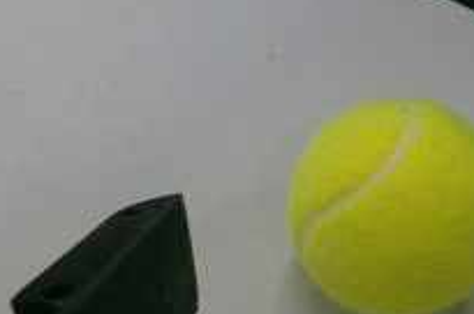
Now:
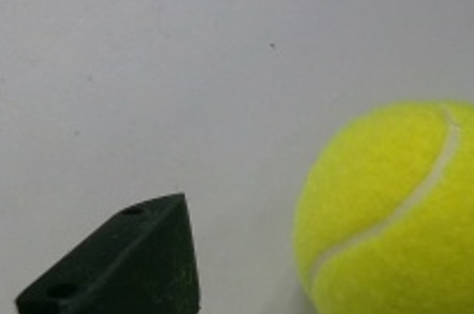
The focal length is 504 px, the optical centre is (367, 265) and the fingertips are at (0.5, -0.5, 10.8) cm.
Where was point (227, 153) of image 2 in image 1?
[231, 148]
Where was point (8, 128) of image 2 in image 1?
[46, 127]
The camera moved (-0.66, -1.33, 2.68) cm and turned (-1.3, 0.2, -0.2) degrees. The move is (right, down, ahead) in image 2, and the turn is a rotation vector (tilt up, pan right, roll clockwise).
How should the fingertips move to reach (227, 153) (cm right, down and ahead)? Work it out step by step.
Same point in image 1: (231, 148)
Lens distortion: small
With the camera's turn undone = (231, 148) rotated by (1.3, -0.2, 0.2) degrees = (229, 135)
Shift in y = 135 − 153 = -18 px
Pixels from centre = 135 − 265 = -130 px
Depth = (focal length × move down − pixels from centre × move ahead) ÷ shift = (504 × (-1.33) − (-130) × 2.68) ÷ (-18) = (-670.32 − (-348.4)) ÷ (-18) = -321.92 ÷ (-18) = 17.9 cm
Right of the camera = (x − centre x) × depth ÷ focal length = (227 − 367) × 17.9 ÷ 504 = -5.0 cm
Down from the camera = (y − centre y) × depth ÷ focal length = (153 − 265) × 17.9 ÷ 504 = -4.0 cm
From the fingertips = (right, down, depth) − fingertips = (-5.0, -4.0, 17.9) − (0.5, -0.5, 10.8) = (-5.5, -3.5, 7.1) cm
Between the fingers? no
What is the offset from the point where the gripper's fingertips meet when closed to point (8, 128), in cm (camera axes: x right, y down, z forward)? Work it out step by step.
Same point in image 1: (46, 127)
Lens distortion: small
With the camera's turn undone = (46, 127) rotated by (1.3, -0.2, 0.2) degrees = (42, 113)
Shift in x = 42 − 8 = 34 px
Pixels from centre = 42 − 367 = -325 px
Depth = (focal length × move right − pixels from centre × move ahead) ÷ shift = (504 × (-0.66) − (-325) × 2.68) ÷ 34 = (-332.64 − (-871)) ÷ 34 = 538.36 ÷ 34 = 15.8 cm
Right of the camera ≈ -11.4 cm
Down from the camera ≈ -4.4 cm
From the fingertips = (right, down, depth) − fingertips = (-11.4, -4.4, 15.8) − (0.5, -0.5, 10.8) = (-11.9, -3.9, 5.0) cm
Between the fingers? no
